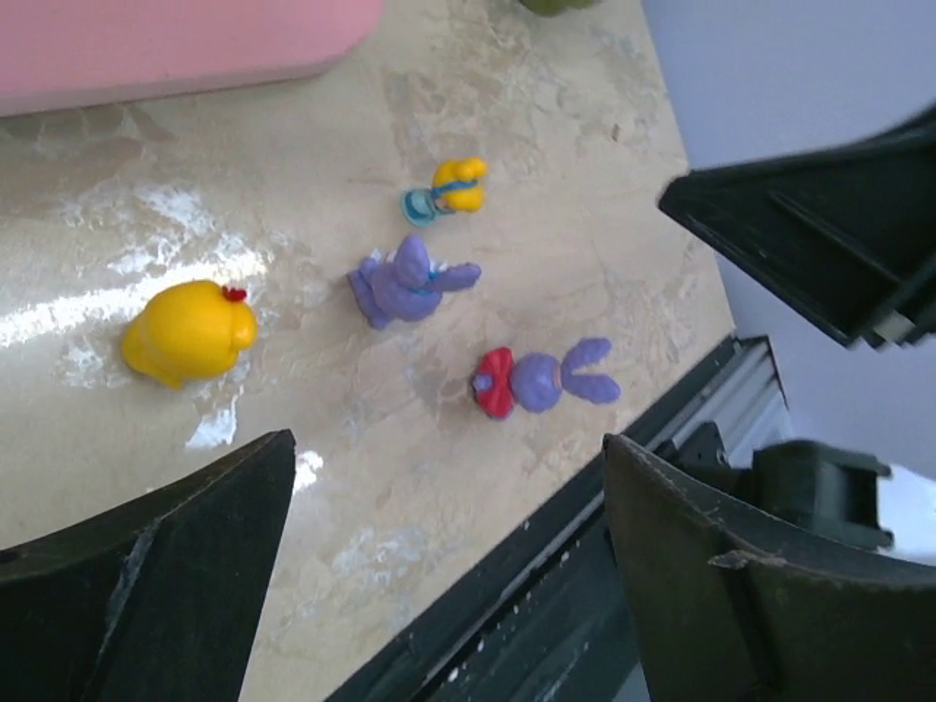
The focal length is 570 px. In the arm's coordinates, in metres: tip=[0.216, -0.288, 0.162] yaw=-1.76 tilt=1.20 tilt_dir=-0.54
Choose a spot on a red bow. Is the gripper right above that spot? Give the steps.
Red bow: pixel (495, 401)
Going straight down, the gripper lands at: (236, 465)
Gap right in the picture ~ 0.143 m
Gap up in the picture ~ 0.041 m
Picture right, in the arm's axes = (cos(yaw), sin(yaw)) = (cos(-1.76), sin(-1.76)) = (-0.188, -0.982)
Picture up, in the arm's axes = (-sin(yaw), cos(yaw)) = (0.982, -0.188)
Move = gap right * picture right + gap up * picture up = 0.143 * (-0.188, -0.982) + 0.041 * (0.982, -0.188) = (0.013, -0.148) m
New position = tip + move = (0.216, -0.288) + (0.013, -0.148) = (0.229, -0.436) m
Length of the move = sqrt(0.013**2 + (-0.148)**2) = 0.149 m
Lined up (within 0.02 m)? 0.149 >= 0.02, so no
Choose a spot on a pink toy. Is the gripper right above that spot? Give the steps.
Pink toy: pixel (89, 51)
Going straight down, the gripper lands at: (236, 465)
Gap right in the picture ~ -0.082 m
Gap up in the picture ~ 0.149 m
Picture right, in the arm's axes = (cos(yaw), sin(yaw)) = (cos(-1.76), sin(-1.76)) = (-0.188, -0.982)
Picture up, in the arm's axes = (-sin(yaw), cos(yaw)) = (0.982, -0.188)
Move = gap right * picture right + gap up * picture up = -0.082 * (-0.188, -0.982) + 0.149 * (0.982, -0.188) = (0.162, 0.053) m
New position = tip + move = (0.216, -0.288) + (0.162, 0.053) = (0.378, -0.235) m
Length of the move = sqrt(0.162**2 + 0.053**2) = 0.170 m
Lined up (within 0.02 m)? 0.170 >= 0.02, so no
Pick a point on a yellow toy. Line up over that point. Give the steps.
Yellow toy: pixel (190, 335)
Going straight down, the gripper lands at: (236, 465)
Gap right in the picture ~ -0.039 m
Gap up in the picture ~ 0.043 m
Picture right, in the arm's axes = (cos(yaw), sin(yaw)) = (cos(-1.76), sin(-1.76)) = (-0.188, -0.982)
Picture up, in the arm's axes = (-sin(yaw), cos(yaw)) = (0.982, -0.188)
Move = gap right * picture right + gap up * picture up = -0.039 * (-0.188, -0.982) + 0.043 * (0.982, -0.188) = (0.050, 0.030) m
New position = tip + move = (0.216, -0.288) + (0.050, 0.030) = (0.266, -0.258) m
Length of the move = sqrt(0.050**2 + 0.030**2) = 0.058 m
Lined up before the move (within 0.02 m)? 0.058 >= 0.02, so no
